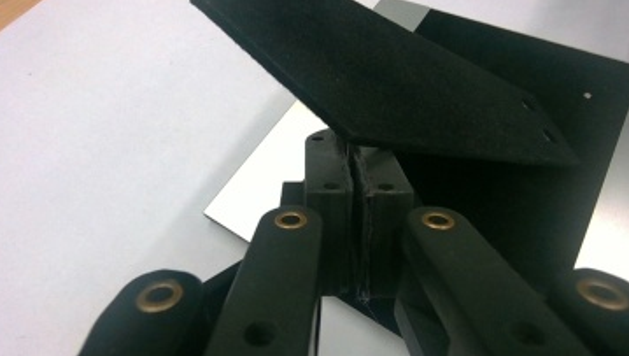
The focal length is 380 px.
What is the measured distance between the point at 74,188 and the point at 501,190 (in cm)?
19.6

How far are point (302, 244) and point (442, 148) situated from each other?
4.6 cm

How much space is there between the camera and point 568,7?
0.207m

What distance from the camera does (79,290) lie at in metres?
0.158

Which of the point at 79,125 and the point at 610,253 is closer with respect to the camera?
the point at 610,253

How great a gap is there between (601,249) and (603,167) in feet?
0.119

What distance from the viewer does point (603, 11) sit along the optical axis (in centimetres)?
20.2

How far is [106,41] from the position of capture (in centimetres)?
24.6

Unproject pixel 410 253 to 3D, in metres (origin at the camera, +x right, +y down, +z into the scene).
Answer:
(0.019, 0.015, 0.073)

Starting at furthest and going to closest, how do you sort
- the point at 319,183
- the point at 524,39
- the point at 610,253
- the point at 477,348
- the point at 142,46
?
the point at 142,46 > the point at 524,39 > the point at 610,253 > the point at 319,183 > the point at 477,348

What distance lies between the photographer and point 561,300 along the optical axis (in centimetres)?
5.9

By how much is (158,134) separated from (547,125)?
0.181 meters

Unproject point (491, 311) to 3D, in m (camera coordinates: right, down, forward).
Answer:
(0.025, 0.019, 0.054)

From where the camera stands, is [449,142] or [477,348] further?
[449,142]

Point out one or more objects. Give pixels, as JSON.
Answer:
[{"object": "strip", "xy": [368, 65]}]

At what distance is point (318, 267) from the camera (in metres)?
0.064

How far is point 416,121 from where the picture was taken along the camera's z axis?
0.094m

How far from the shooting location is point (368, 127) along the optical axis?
0.090m
